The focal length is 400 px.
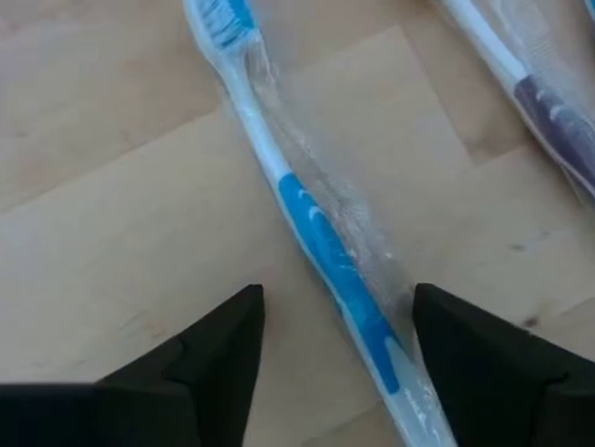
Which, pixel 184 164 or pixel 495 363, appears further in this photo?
pixel 184 164

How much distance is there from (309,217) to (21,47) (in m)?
0.090

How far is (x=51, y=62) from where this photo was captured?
0.107 metres

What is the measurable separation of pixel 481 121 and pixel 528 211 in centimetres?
2.7

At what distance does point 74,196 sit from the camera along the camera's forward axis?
10.6 cm

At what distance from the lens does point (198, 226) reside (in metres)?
0.105

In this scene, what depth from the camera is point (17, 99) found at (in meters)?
0.107

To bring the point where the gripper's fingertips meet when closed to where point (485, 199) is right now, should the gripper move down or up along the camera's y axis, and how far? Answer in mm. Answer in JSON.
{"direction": "up", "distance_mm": 26}

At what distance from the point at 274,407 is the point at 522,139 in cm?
9.5

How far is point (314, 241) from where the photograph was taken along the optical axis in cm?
10.1

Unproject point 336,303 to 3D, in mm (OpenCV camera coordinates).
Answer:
(10, 21, 103)

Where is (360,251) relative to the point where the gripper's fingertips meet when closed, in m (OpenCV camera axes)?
(0.005, -0.013, -0.005)

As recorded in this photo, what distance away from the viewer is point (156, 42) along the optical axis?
0.350ft

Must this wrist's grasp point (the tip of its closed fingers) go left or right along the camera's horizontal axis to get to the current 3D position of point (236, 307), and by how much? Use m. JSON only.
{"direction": "left", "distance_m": 0.024}

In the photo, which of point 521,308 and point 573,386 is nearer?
point 573,386

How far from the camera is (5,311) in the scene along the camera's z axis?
4.13 inches

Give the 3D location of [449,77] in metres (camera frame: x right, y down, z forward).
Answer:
(0.040, -0.038, 0.105)

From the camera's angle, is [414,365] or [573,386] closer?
[573,386]

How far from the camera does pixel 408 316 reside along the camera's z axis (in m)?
0.103

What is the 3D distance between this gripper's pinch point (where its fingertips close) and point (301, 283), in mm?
12

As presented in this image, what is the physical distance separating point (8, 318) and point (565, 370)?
4.94 inches

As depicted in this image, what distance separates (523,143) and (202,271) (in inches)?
3.56

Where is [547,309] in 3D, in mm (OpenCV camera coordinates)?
(65, 22, 103)

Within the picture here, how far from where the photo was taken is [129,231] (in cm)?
10.5
